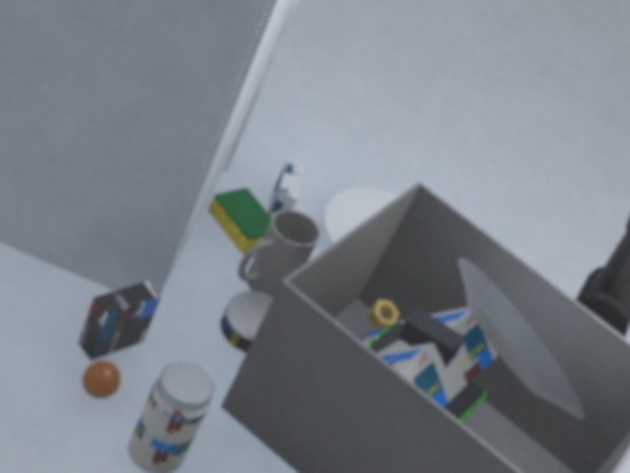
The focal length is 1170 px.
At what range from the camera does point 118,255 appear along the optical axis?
1437mm

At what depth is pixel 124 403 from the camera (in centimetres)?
135.7

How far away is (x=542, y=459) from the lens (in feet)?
4.98

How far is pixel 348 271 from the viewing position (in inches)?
57.55

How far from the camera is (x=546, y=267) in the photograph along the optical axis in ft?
5.98

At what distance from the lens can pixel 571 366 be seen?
57.31 inches

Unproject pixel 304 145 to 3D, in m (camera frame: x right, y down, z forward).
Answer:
(-0.016, -0.142, 1.828)

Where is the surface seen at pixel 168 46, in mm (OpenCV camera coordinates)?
(-154, -200, 1243)

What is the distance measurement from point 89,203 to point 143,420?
0.918 ft

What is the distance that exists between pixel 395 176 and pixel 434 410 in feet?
2.30

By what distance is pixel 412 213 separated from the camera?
4.929ft

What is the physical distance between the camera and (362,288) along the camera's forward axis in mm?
1593
